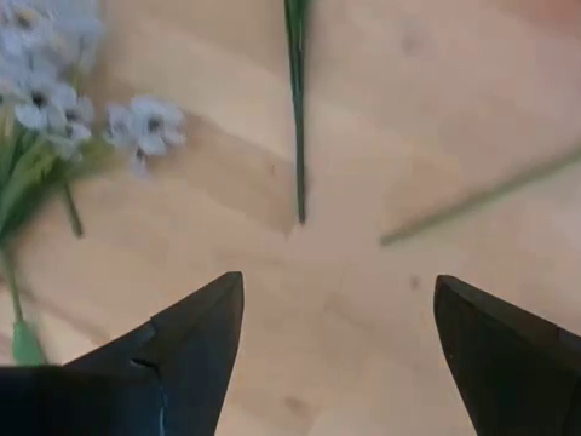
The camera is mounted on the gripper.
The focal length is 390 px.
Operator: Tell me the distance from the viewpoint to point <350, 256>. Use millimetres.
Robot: 270 millimetres.
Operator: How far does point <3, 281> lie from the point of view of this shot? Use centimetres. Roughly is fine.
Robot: 33 centimetres.
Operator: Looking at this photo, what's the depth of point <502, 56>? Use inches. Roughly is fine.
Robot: 9 inches.
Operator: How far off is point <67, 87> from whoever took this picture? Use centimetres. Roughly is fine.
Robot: 25 centimetres.
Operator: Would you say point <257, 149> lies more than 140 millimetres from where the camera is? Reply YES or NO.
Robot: YES.
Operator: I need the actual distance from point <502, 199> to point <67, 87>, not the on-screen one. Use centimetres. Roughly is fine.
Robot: 28 centimetres.
